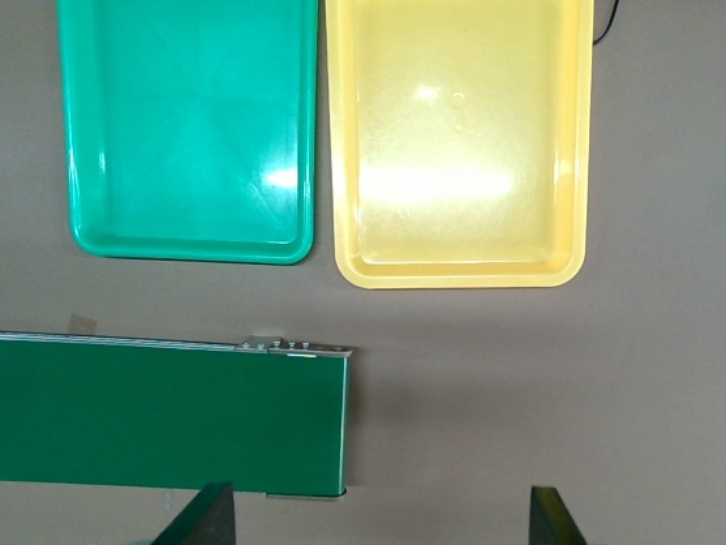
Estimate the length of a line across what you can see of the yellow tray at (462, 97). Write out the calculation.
Physical size ≈ 26.1 cm
Edge pixels: (333, 144), (587, 144)
Size in pixels = 587 − 333 = 254 px
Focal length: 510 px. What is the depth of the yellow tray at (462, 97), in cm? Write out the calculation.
Depth = focal length × physical size / size in pixels = 510 × 26.1 / 254 = 52.4 cm
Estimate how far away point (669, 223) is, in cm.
55.9
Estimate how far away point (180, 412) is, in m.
0.507
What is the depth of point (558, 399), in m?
0.586
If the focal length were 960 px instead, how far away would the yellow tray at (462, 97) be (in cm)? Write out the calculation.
Depth = focal length × physical size / size in pixels = 960 × 26.1 / 254 = 98.6 cm
